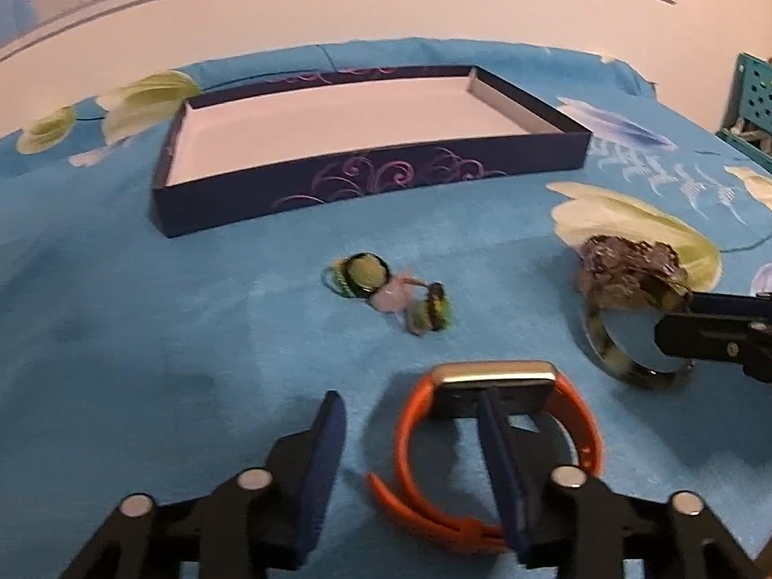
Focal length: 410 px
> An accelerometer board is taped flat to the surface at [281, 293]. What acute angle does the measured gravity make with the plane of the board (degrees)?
90
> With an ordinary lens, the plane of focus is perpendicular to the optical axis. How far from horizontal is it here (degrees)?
45
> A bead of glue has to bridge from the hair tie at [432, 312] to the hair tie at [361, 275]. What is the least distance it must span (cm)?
1.8
